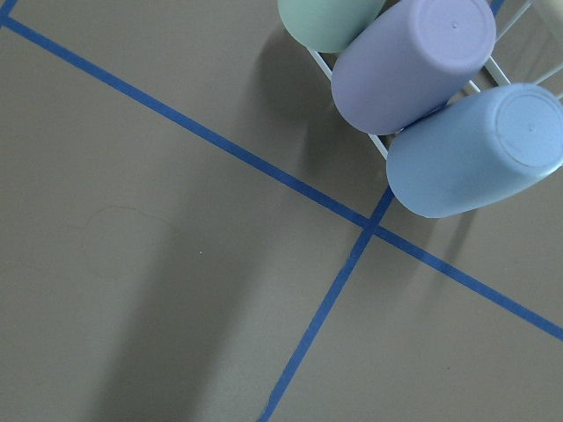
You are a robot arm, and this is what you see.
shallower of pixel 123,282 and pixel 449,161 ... Pixel 449,161
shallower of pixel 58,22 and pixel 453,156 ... Pixel 453,156
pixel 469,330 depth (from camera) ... 37 centimetres
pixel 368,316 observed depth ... 37 centimetres
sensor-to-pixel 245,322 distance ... 37 centimetres
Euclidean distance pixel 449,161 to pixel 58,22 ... 37 centimetres
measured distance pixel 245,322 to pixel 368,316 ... 11 centimetres
